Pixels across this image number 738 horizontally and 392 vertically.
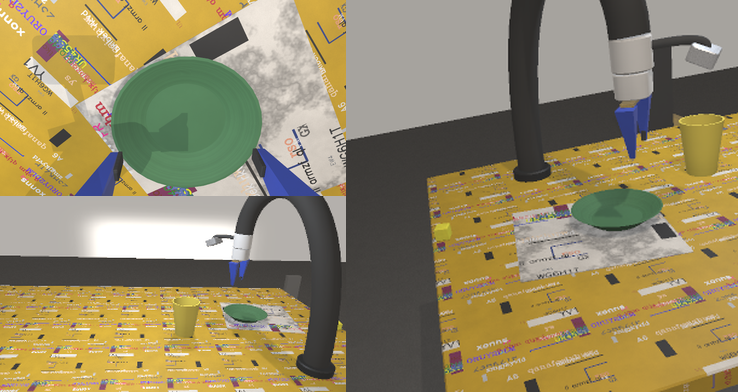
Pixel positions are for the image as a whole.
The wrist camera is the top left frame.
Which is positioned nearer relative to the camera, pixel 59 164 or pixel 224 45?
pixel 224 45

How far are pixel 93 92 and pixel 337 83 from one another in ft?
0.880

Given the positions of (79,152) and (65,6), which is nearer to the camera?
(65,6)

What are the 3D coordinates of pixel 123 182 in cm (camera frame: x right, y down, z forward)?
(-6.6, 11.2, 33.6)

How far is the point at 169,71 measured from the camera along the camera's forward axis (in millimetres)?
255

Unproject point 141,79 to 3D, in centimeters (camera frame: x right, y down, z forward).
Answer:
(-3.2, -1.8, 25.3)

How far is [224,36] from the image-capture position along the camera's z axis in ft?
0.837

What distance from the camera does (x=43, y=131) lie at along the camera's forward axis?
0.305 meters

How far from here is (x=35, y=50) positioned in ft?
0.869

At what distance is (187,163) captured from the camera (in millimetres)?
308

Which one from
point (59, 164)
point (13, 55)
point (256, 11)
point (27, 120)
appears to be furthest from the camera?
point (59, 164)

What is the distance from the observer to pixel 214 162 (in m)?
0.302

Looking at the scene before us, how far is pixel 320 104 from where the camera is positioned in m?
0.284

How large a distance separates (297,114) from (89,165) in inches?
10.27

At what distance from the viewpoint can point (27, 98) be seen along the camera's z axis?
28.8 cm

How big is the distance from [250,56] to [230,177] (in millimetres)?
160

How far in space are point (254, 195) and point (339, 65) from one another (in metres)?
0.191
